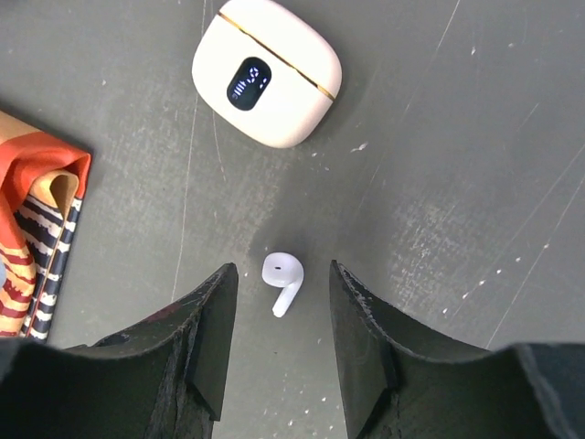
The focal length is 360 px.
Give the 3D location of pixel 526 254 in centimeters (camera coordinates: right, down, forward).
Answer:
(9.7, 1.3, 14.7)

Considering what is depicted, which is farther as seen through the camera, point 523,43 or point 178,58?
point 178,58

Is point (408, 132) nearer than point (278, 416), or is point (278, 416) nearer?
point (408, 132)

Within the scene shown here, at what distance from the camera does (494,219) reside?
146 mm

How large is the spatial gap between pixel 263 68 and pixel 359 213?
0.230 ft

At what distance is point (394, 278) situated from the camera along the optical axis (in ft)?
0.519

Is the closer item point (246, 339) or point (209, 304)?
point (209, 304)

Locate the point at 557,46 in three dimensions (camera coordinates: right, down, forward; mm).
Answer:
(97, -64, 130)

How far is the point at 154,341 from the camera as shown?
0.073m

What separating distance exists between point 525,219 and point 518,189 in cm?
1.3

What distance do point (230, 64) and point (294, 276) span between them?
8.8cm

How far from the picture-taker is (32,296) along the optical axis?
0.184m

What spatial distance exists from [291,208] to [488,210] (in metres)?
0.082

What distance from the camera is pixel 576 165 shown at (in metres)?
0.137

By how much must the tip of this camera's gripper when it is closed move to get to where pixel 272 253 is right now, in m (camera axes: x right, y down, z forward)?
(-0.005, -0.006, 0.011)

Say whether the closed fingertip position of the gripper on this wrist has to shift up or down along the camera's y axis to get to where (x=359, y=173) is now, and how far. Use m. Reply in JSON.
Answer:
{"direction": "up", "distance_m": 0.041}

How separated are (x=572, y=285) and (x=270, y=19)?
6.25 inches

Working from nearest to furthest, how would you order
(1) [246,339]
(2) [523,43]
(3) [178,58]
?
(2) [523,43] < (3) [178,58] < (1) [246,339]

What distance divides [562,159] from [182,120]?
0.512 feet

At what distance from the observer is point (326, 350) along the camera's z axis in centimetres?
17.1

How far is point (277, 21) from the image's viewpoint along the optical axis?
12.2 cm

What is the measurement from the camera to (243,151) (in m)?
0.156

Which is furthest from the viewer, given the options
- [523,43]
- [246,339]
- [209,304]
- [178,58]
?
[246,339]

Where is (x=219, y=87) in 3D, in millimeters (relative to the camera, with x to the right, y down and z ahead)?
(-26, -49, 129)

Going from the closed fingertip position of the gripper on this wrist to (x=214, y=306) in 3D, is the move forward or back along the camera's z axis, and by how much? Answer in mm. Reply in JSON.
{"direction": "back", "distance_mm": 48}

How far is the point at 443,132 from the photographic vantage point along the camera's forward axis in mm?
142

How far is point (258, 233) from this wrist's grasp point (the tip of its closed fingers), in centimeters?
2.4
